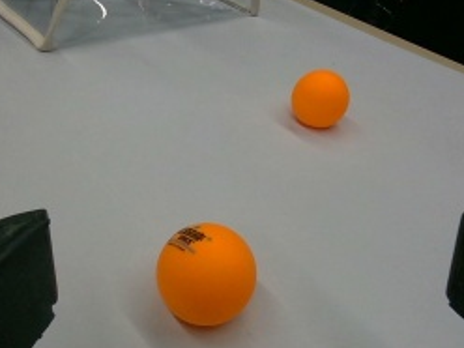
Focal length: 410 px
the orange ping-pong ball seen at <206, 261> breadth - 3.6 centimetres
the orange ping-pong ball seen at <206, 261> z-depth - 14.3 centimetres
